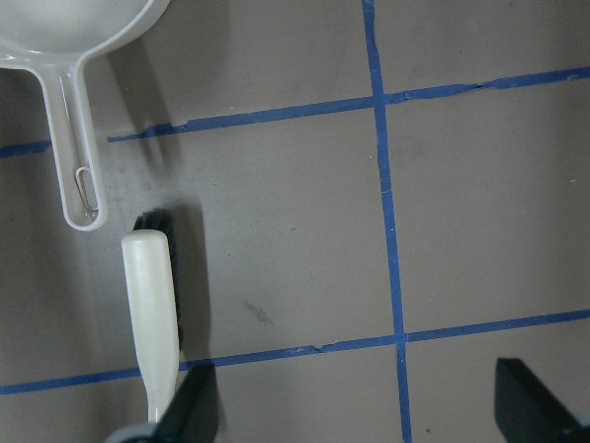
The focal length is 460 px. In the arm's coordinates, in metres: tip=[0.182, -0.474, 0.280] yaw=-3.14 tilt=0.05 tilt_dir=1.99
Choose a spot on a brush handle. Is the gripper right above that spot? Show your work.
Brush handle: at (145, 247)
Going straight down, the gripper lands at: (325, 220)
Gap right in the image ≈ -0.153 m
Gap up in the image ≈ -0.008 m
Image right, in the arm's axes = (cos(yaw), sin(yaw)) = (cos(-3.14), sin(-3.14)) = (-1.000, -0.002)
Image up, in the arm's axes = (-sin(yaw), cos(yaw)) = (0.002, -1.000)
Move = gap right * image right + gap up * image up = -0.153 * (-1.000, -0.002) + (-0.008) * (0.002, -1.000) = (0.153, 0.008) m
Target = tip + move = (0.182, -0.474) + (0.153, 0.008) = (0.335, -0.466) m
Distance to move = sqrt(0.153^2 + 0.008^2) = 0.153 m
Lined up (within 0.02 m)? 0.153 >= 0.02, so no
